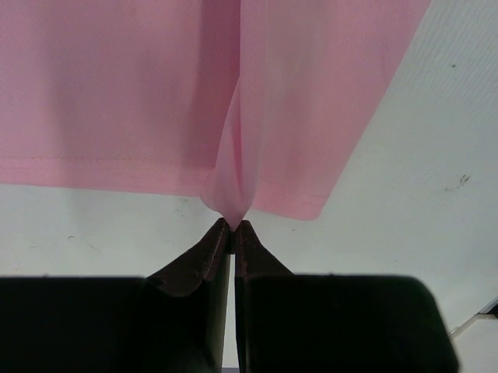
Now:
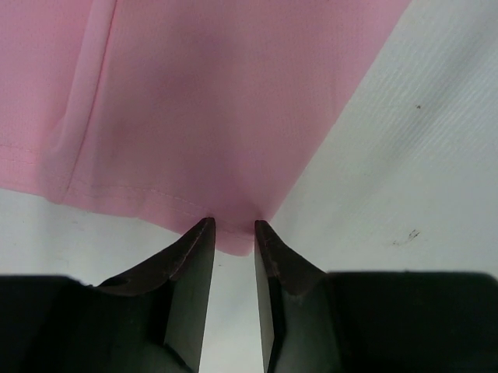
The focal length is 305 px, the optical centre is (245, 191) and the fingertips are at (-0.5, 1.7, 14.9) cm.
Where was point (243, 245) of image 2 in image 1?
[312, 211]
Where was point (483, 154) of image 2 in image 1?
out of view
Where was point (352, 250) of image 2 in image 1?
[407, 200]
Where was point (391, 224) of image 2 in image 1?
[441, 173]
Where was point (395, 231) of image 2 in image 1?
[446, 178]
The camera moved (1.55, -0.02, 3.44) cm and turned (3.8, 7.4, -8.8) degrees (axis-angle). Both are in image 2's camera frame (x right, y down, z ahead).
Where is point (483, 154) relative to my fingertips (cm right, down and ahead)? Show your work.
In image 1: out of view, so can't triangulate
Estimated depth ≈ 15.6 cm
Right of the camera ≈ 12.4 cm
Down from the camera ≈ -1.9 cm
Offset = (right, down, depth) - fingertips = (12.4, -1.9, 15.6) - (-0.5, 1.7, 14.9) = (12.9, -3.6, 0.7) cm
Is that point where the fingertips would close? no
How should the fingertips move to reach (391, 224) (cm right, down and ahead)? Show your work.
In image 1: (441, 173)
Lens distortion: small
Corrected for the turn = (441, 173) rotated by (-3.8, -7.4, 8.8) degrees = (389, 219)
Parallax in y = 219 - 224 = -5 px, too small to triangulate
Estimated depth ≈ 18.0 cm
Right of the camera = (x - centre x) * depth / focal length = (391 - 245) * 18.0 / 305 = 8.6 cm
Down from the camera = (y - centre y) * depth / focal length = (224 - 191) * 18.0 / 305 = 1.9 cm
Offset = (right, down, depth) - fingertips = (8.6, 1.9, 18.0) - (-0.5, 1.7, 14.9) = (9.1, 0.2, 3.1) cm
Is that point where the fingertips would close? no
